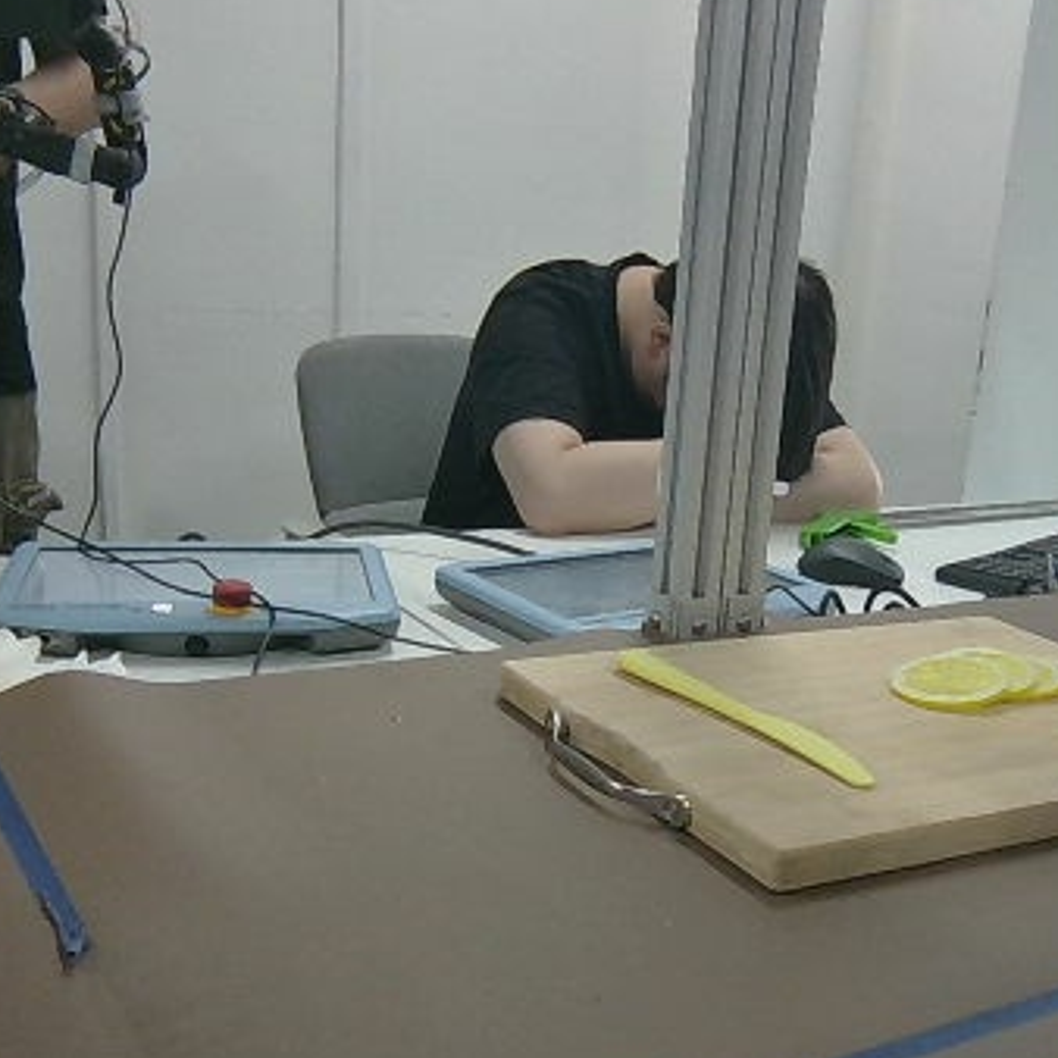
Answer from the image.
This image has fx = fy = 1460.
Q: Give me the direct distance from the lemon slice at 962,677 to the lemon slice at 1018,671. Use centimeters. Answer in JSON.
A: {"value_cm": 3.3}
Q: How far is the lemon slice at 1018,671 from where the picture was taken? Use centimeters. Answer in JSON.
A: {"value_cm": 73.3}
